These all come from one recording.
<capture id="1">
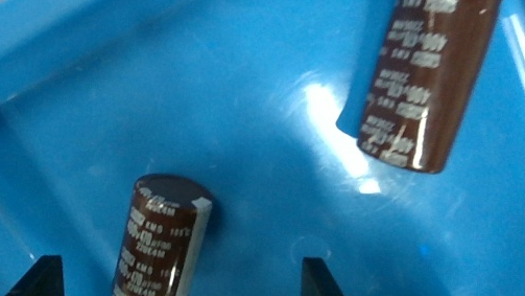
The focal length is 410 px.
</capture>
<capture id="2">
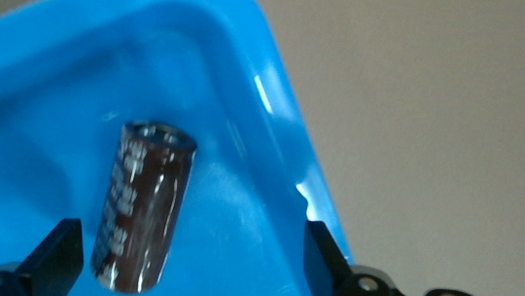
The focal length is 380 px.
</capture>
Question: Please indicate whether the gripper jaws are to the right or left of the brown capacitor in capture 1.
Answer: Left

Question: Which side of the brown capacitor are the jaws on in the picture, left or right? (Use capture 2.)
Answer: Right

